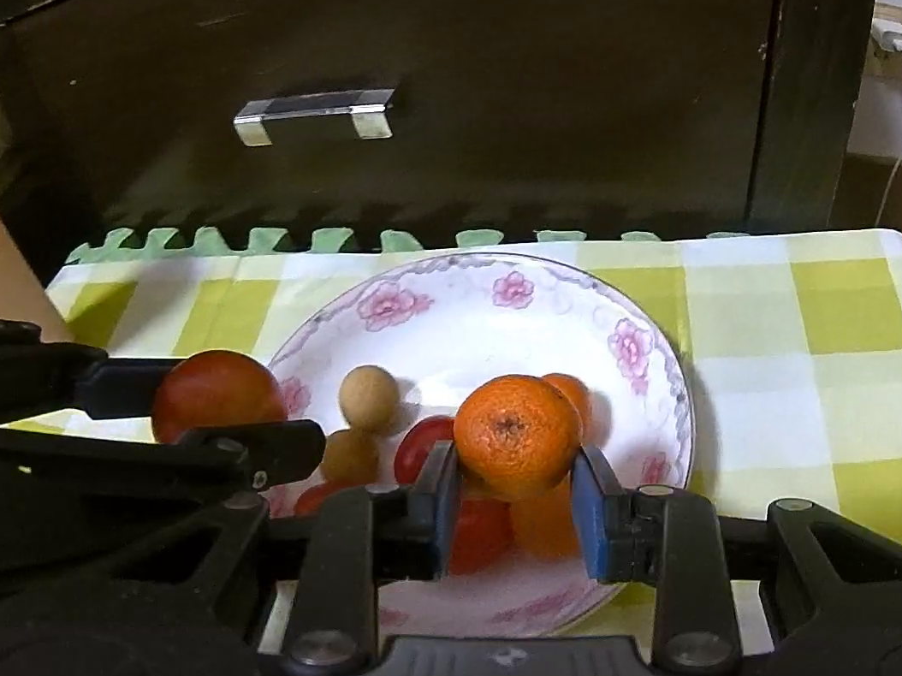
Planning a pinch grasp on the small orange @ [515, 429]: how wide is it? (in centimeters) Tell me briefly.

About 2.7 cm.

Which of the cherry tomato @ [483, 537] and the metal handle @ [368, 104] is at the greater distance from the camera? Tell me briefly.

The metal handle is deeper.

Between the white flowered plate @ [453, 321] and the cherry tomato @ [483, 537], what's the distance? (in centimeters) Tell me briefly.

Looks like 11.6 cm.

